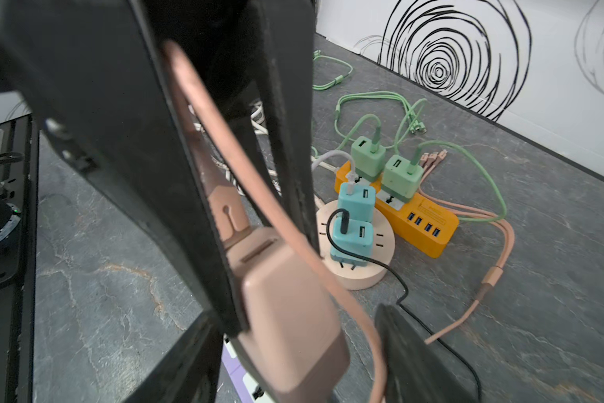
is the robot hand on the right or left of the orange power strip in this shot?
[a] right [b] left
[b]
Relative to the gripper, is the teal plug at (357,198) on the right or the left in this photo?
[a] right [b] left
[a]
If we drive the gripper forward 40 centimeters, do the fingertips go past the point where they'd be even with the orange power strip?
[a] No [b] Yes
[b]
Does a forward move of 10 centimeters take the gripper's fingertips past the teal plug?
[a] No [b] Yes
[a]
